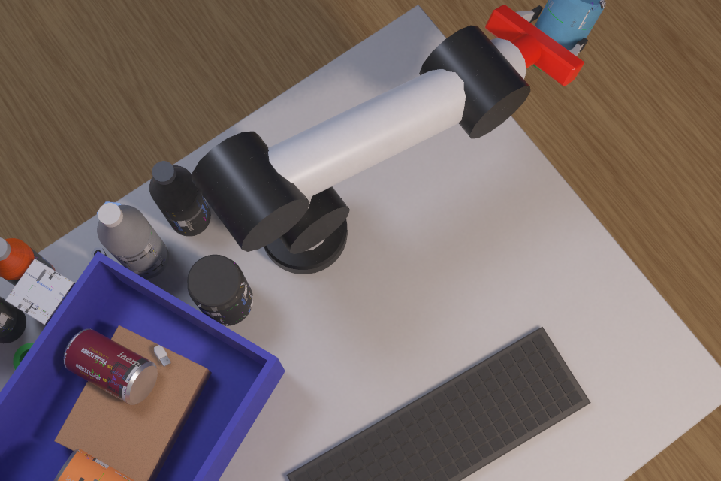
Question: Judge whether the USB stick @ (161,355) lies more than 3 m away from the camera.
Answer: Nope

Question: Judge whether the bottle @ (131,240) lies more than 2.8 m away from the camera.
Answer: Nope

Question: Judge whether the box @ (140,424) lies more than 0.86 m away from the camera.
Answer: Yep

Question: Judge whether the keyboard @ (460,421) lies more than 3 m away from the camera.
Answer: Nope

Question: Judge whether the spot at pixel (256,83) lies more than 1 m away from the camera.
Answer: Yep

